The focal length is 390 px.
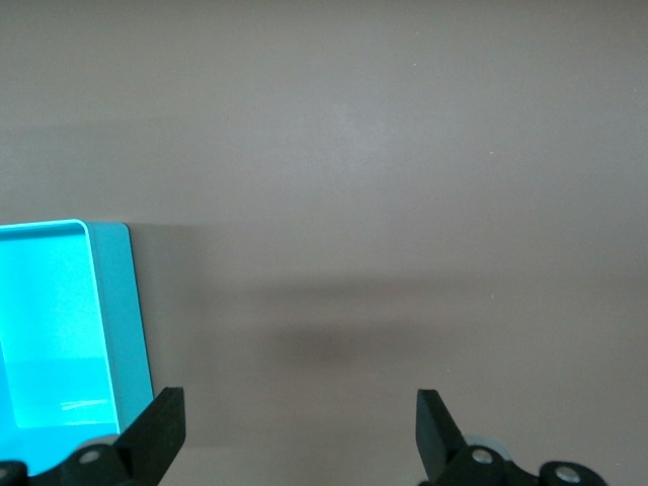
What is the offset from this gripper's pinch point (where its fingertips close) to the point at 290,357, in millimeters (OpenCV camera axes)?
(-43, 97, 401)

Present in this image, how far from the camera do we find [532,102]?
0.50 metres

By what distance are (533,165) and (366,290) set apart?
0.28 metres

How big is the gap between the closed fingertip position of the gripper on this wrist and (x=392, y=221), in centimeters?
39.4

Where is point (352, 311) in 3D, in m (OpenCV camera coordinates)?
(0.036, 0.090, 0.552)

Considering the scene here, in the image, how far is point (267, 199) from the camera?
538 mm

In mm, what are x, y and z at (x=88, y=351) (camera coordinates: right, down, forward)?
(-356, 156, 581)

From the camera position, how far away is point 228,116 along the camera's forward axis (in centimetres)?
52.7

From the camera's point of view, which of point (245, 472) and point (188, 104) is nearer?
point (188, 104)

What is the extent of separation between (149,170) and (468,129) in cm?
43.5

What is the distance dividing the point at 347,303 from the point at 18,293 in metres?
0.48

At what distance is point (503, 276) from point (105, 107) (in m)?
0.59

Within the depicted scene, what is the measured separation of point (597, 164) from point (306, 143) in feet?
1.26

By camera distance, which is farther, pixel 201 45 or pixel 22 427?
pixel 22 427

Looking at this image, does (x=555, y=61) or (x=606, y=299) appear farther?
(x=606, y=299)

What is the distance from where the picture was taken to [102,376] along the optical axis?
23.01 inches

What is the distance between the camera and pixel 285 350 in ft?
1.85

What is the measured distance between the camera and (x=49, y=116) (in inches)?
21.29

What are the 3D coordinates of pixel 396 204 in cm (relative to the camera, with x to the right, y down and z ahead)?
(9.3, -5.8, 52.9)

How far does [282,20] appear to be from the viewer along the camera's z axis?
0.51 m

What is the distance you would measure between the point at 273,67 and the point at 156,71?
0.16 metres

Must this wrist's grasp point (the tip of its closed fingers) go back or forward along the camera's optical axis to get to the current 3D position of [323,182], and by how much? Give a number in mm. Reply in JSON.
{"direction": "forward", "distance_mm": 367}

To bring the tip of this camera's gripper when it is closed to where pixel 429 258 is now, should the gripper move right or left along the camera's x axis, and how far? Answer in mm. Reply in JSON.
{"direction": "right", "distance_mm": 150}

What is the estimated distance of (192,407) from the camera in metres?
0.58

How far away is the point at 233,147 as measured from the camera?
0.53 m

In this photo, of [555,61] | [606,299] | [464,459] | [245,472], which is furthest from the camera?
[245,472]

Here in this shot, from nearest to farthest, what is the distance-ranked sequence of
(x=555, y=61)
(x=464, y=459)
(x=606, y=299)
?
1. (x=464, y=459)
2. (x=555, y=61)
3. (x=606, y=299)
